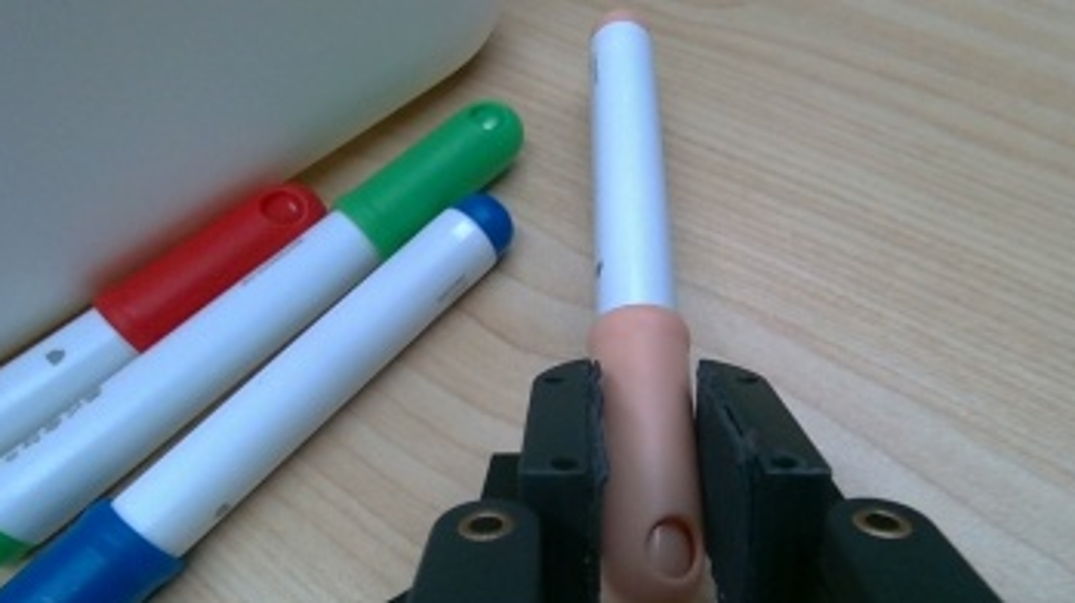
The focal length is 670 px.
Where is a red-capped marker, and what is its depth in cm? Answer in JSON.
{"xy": [23, 395], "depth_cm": 12.0}
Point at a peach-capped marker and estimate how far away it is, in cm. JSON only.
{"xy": [639, 346], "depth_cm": 9.7}
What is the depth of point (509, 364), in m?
0.136
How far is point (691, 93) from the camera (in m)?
0.173
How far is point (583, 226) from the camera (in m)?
0.152
